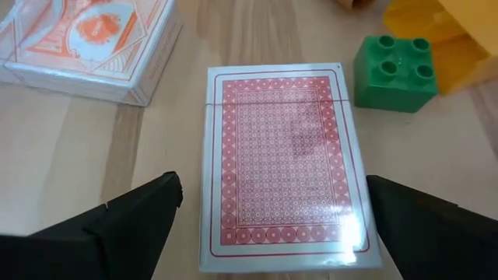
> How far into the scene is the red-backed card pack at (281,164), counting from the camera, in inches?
Its depth is about 4.4 in.
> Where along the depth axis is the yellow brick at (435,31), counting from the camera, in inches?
Roughly 5.1 in from the viewpoint.
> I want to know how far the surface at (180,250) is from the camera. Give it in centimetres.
Estimated at 11.1 cm.
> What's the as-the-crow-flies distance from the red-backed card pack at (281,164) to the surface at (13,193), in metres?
About 0.130 m, straight-line.
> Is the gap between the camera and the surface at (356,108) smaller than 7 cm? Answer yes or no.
No.
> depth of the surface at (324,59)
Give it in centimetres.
Its depth is about 15.0 cm.
